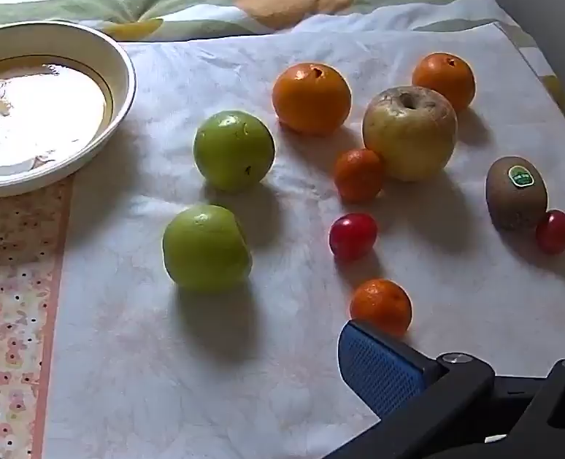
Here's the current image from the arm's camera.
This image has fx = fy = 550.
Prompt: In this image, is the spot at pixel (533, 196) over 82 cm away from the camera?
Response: no

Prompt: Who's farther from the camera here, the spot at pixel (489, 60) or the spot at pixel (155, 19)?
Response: spot at pixel (155, 19)

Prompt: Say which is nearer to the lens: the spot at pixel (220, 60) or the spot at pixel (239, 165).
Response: spot at pixel (239, 165)

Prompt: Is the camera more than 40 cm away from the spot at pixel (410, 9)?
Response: yes

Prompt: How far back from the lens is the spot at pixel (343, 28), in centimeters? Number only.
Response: 86.4

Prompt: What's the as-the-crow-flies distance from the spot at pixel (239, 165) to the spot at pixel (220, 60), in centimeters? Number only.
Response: 15.4

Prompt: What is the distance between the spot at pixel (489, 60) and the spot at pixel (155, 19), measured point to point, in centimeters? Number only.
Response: 50.8

